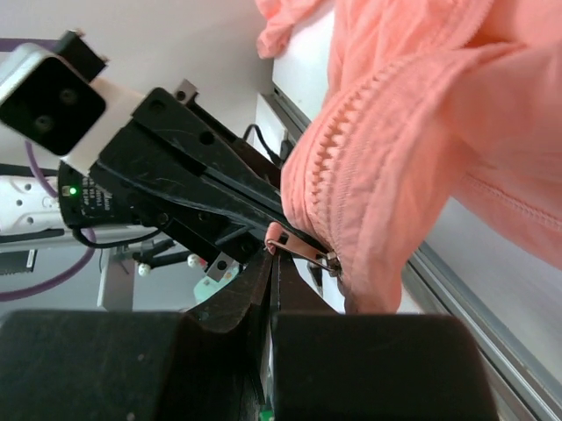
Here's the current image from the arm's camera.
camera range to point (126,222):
26.4 cm
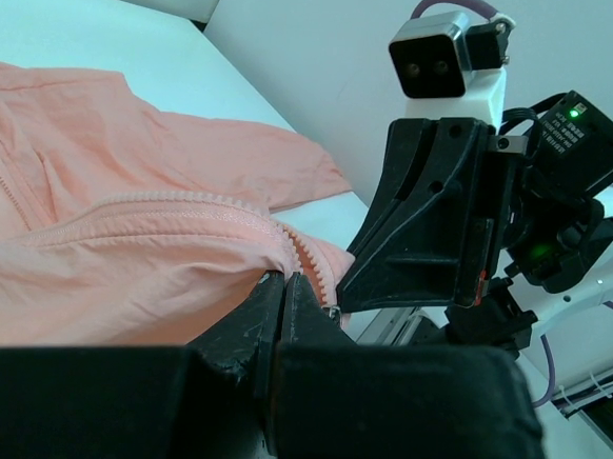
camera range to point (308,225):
60.3 cm
